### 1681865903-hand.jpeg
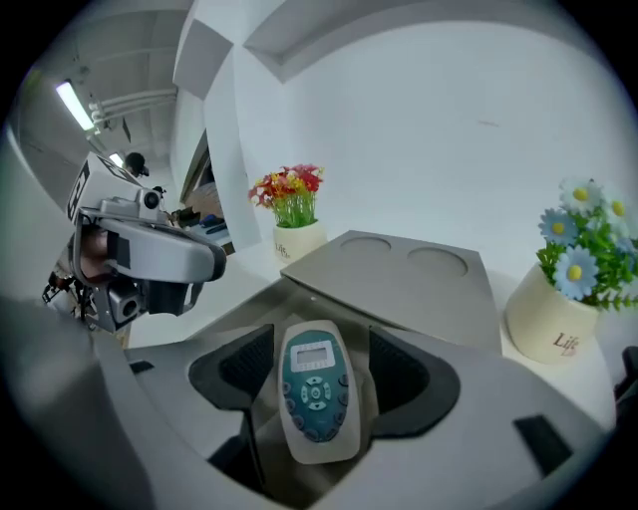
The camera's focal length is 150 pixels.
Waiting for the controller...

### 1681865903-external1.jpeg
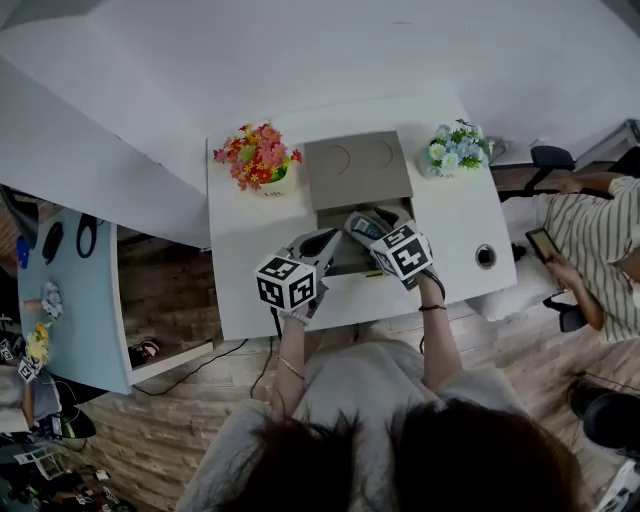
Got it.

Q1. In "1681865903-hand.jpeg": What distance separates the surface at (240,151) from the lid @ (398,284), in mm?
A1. About 526 millimeters, straight-line.

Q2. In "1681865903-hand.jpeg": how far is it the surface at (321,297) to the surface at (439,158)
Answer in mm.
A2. It's about 375 millimeters.

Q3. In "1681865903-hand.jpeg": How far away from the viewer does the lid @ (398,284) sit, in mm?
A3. Approximately 151 millimeters.

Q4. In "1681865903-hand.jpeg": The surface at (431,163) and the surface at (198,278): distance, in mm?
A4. The distance is about 431 millimeters.

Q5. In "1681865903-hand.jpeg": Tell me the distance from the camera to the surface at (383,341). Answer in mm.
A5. About 71 millimeters from the camera.

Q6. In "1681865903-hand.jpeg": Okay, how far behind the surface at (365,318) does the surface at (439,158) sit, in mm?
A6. About 116 millimeters further away.

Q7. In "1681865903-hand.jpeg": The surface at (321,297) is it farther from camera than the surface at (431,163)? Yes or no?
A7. No.

